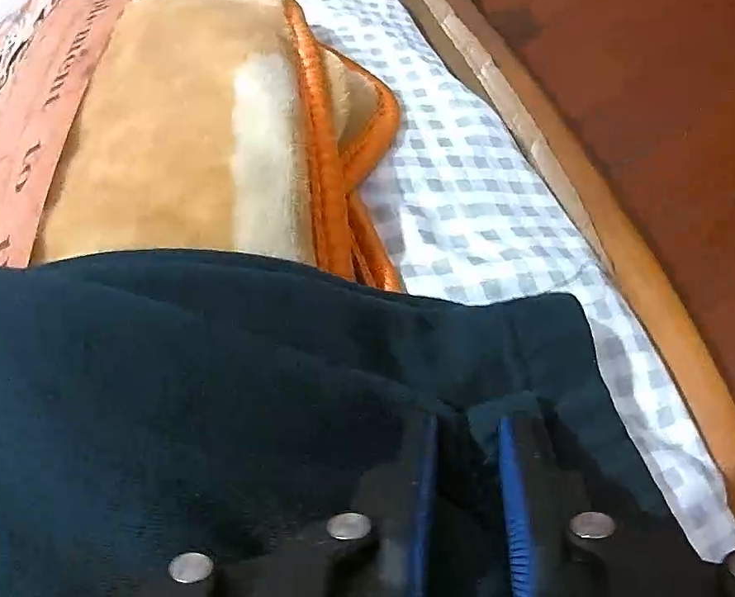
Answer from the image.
Depth estimate for the tan blanket at pixel <188, 130>, please.
15.1 cm
Work out which of the wooden bed rail at pixel <626, 254> and the spot at <243, 343> is closer to the camera.
The spot at <243, 343>
Find which of the spot at <25, 359> and the spot at <361, 229> lies farther from the camera.
The spot at <361, 229>
From this vantage point, how far off is the spot at <207, 291>?
11.1 cm
Range to the spot at <34, 305>?
10.0 cm
Which is the more distant of the spot at <216, 494> and the spot at <329, 324>?
The spot at <329, 324>
What distance is there between the wooden bed rail at pixel <626, 254> and the tan blanket at pixel <188, 130>?
17.9 cm
